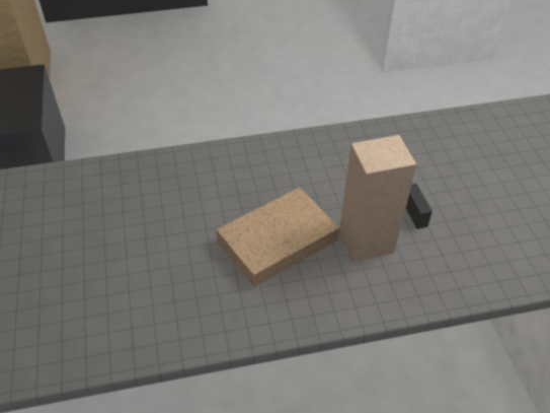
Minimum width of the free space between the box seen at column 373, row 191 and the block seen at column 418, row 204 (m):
0.062 m
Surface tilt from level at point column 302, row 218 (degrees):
0°
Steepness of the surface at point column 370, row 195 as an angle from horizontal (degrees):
90°
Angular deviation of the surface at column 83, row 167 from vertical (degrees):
90°
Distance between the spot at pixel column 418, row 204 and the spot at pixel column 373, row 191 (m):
0.200 m
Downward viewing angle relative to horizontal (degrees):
48°
